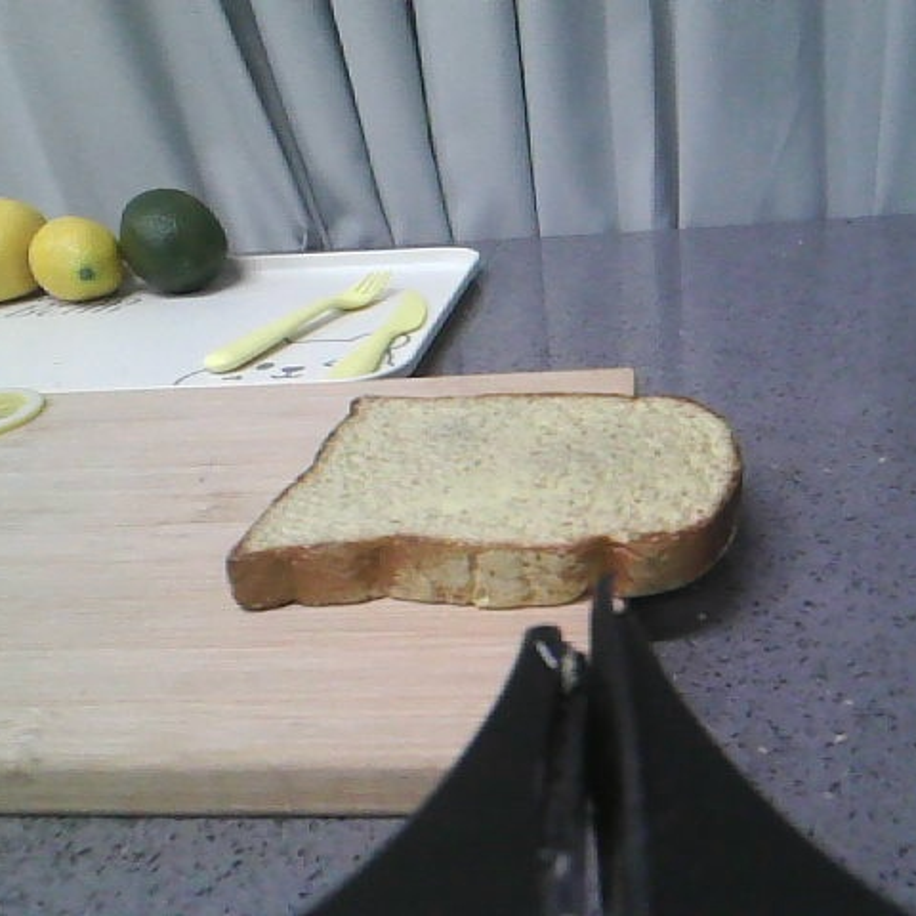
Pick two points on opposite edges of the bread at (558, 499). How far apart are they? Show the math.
Actual size: about 13.8 cm
Endpoints: (273, 501), (737, 498)
Apparent size = sqrt((737 - 273)^2 + (501 - 498)^2) = 464 px
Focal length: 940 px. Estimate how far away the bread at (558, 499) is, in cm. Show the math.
Depth = focal length * actual size / apparent size = 940 * 13.8 / 464 = 28.0 cm
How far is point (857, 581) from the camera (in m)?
0.284
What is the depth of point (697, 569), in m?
0.259
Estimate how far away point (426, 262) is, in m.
0.668
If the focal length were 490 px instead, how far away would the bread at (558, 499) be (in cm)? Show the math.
Depth = focal length * actual size / apparent size = 490 * 13.8 / 464 = 14.6 cm
